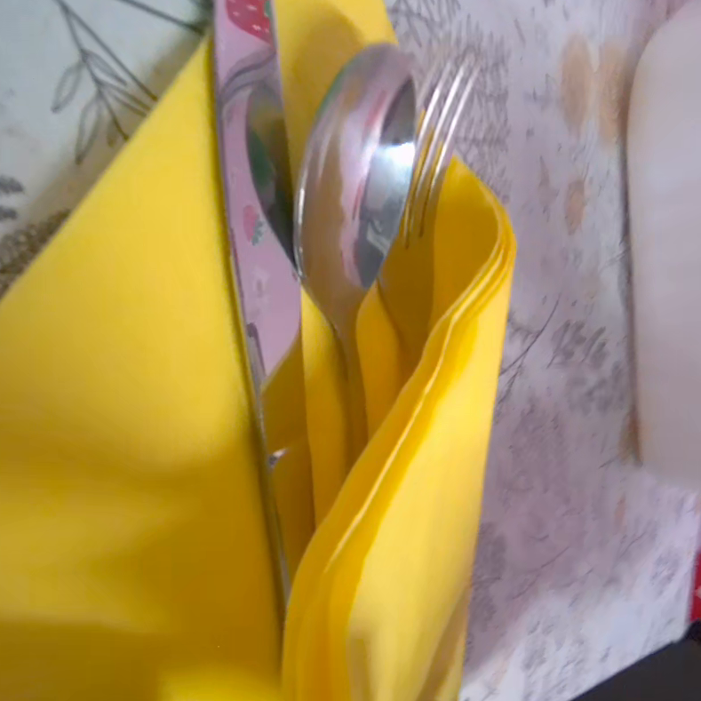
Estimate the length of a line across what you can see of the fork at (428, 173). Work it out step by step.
Physical size ≈ 7.0 cm
Endpoints: (397, 337), (451, 55)
Apparent size = √((451 − 397)² + (337 − 55)²) = 287 px
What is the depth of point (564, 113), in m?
0.21
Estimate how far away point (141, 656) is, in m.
0.10
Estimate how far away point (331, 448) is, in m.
0.13
